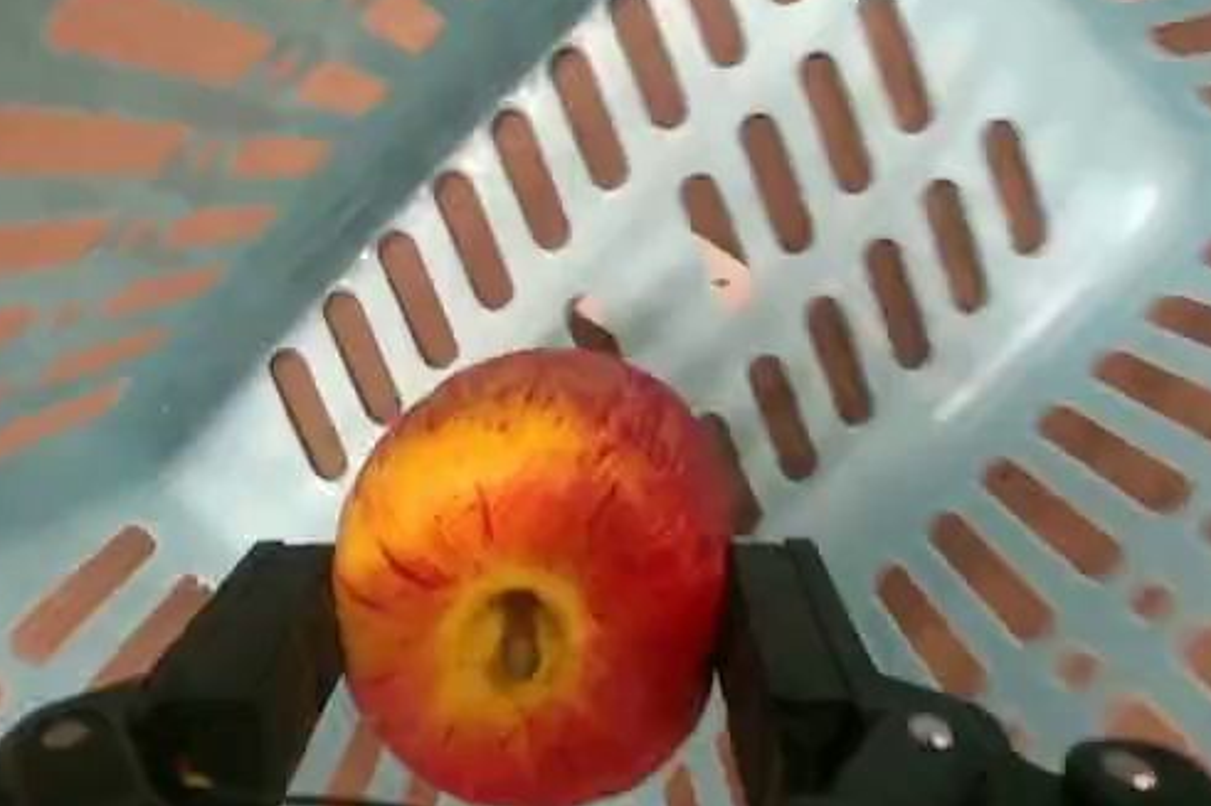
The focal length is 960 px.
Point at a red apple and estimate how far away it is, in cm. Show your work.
Pixel: (533, 578)
Endpoints: (334, 580), (726, 580)
Size in the image = 726 - 334 = 392 px
True size ~ 5.2 cm
Depth = focal length * true size / size in the image = 960 * 5.2 / 392 = 12.7 cm
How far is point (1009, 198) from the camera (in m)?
0.253
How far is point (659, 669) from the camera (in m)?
0.123
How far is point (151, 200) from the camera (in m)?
0.159
